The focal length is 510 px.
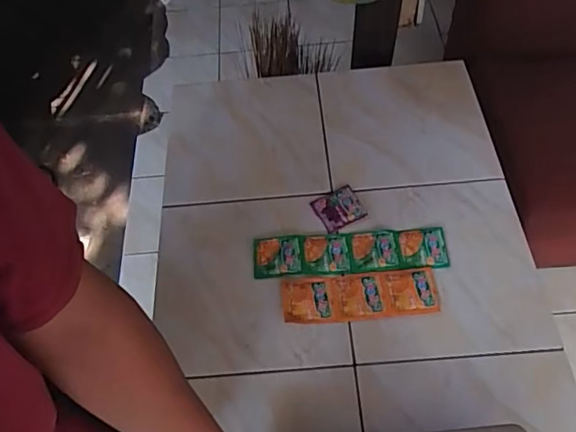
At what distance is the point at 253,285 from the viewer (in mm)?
801

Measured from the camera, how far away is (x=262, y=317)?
77.2 centimetres

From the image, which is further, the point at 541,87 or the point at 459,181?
the point at 541,87

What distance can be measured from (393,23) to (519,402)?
75.2 centimetres

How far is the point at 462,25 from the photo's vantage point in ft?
5.36

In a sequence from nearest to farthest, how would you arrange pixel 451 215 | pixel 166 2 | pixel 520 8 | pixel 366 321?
pixel 366 321, pixel 451 215, pixel 520 8, pixel 166 2

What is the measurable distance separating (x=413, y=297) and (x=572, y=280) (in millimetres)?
925

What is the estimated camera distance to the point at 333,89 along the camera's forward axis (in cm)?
101.2

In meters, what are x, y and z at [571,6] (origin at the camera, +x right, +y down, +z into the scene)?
(0.823, -0.608, 1.494)

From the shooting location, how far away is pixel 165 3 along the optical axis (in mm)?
2268

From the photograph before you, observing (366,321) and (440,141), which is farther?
(440,141)

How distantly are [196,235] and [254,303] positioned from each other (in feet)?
0.52

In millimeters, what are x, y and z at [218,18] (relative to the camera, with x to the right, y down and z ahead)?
(-297, -841, 2191)

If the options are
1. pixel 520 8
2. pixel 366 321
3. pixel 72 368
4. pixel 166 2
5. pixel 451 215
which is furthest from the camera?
pixel 166 2

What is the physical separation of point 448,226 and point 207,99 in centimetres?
52.1

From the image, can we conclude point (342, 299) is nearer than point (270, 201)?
Yes

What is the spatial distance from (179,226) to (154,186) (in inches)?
36.80

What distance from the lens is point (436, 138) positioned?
90.7cm

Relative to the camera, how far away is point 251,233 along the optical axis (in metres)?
0.85

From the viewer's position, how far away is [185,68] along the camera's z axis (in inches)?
80.52

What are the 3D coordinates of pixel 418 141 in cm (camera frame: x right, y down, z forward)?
(23.1, -13.2, 90.8)

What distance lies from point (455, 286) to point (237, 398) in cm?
36.3

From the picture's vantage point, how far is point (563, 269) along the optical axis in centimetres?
147.7
